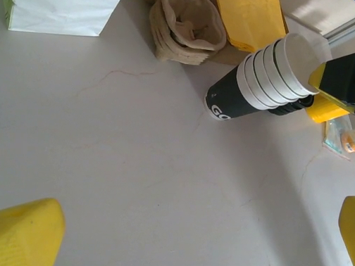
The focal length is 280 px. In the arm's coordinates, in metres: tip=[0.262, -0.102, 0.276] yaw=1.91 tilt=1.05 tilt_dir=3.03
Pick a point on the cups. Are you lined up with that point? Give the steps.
Cups: pixel (266, 77)
Spot straight below the gripper: (48, 232)
Error right in the image ≈ 0.199 m
Error up in the image ≈ 0.184 m
Image right, in the arm's axes = (cos(yaw), sin(yaw)) = (cos(1.91), sin(1.91)) = (-0.333, 0.943)
Image up, in the arm's axes = (-sin(yaw), cos(yaw)) = (-0.943, -0.333)
Move = error right × image right + error up × image up = 0.199 × (-0.333, 0.943) + 0.184 × (-0.943, -0.333) = (-0.240, 0.126) m
New position = tip + move = (0.262, -0.102) + (-0.240, 0.126) = (0.022, 0.024) m
Distance to move = √((-0.240)² + 0.126²) = 0.271 m
Lined up (within 0.02 m)? 0.271 ≥ 0.02, so no
